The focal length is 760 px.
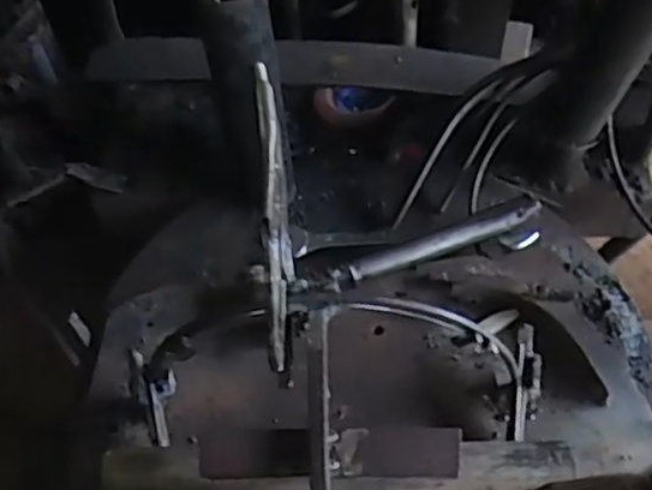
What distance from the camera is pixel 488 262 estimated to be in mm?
600

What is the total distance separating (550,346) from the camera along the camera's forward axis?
0.541 metres

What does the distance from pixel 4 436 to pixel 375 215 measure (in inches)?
46.77

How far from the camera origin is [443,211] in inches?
26.09

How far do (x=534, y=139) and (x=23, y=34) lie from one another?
1547mm

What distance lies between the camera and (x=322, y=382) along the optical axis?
41.9cm

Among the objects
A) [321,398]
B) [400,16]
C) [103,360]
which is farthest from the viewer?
[400,16]

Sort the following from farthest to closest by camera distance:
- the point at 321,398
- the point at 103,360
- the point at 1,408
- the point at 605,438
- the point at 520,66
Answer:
the point at 1,408
the point at 520,66
the point at 103,360
the point at 605,438
the point at 321,398

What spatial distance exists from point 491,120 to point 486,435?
273 mm

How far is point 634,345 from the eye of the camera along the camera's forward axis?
56.9 centimetres

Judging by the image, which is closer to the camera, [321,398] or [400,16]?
[321,398]

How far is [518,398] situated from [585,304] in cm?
10.9

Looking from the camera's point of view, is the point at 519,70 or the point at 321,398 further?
the point at 519,70

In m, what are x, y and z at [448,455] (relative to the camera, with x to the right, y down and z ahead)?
(0.066, 0.114, 0.411)

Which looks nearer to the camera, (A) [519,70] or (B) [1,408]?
(A) [519,70]

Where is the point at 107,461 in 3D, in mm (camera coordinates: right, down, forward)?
(-139, 138, 472)

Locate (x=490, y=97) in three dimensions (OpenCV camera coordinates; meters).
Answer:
(0.135, -0.121, 0.649)

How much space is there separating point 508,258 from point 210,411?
25.7 centimetres

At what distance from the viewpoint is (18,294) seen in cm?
162.8

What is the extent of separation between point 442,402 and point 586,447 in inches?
3.84

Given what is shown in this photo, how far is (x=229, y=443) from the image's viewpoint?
0.416 m

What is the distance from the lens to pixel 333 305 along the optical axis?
44.3cm

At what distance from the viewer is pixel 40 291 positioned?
1646mm
